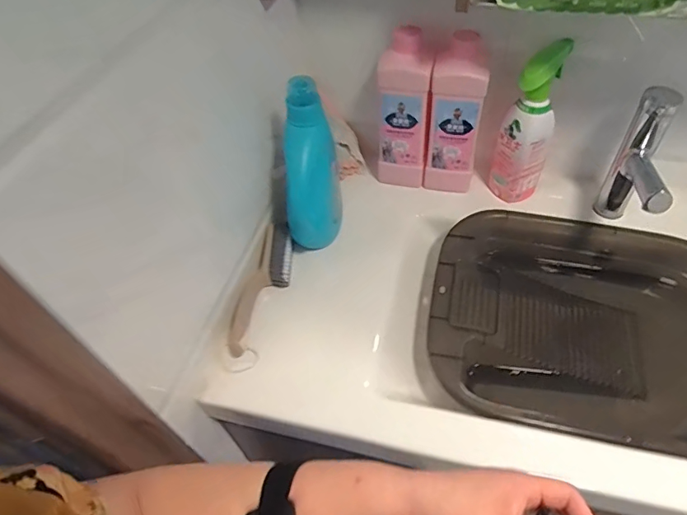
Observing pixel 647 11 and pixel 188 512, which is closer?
pixel 188 512

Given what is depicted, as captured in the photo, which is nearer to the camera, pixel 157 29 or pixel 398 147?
pixel 157 29

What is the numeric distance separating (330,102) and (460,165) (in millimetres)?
235

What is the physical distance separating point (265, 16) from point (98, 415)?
1.644ft

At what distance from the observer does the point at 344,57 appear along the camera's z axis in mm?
718

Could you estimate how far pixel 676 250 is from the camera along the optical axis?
26.43 inches

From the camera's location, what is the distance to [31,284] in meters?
0.326

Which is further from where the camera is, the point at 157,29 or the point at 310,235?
the point at 310,235

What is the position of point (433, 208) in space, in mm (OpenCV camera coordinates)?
(155, -82, 777)

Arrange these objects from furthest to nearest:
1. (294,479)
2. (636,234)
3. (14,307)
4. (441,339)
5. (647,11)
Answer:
(636,234)
(441,339)
(647,11)
(294,479)
(14,307)

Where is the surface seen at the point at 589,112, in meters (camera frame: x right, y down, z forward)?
(0.385, -0.226, 0.704)

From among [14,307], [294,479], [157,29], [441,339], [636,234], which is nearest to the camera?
[14,307]

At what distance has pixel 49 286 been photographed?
0.342 m

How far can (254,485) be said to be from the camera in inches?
12.98

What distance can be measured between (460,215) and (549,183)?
0.160 metres

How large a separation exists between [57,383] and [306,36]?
536mm

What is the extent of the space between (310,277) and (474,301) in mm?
241

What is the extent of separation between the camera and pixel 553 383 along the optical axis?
619 mm

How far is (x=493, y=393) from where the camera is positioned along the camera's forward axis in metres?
0.633

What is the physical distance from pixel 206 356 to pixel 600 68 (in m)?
0.686

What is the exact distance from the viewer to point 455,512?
29.2 centimetres

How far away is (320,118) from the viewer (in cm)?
59.9

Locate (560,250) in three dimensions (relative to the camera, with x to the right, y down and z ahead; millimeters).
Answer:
(348, -10, 717)
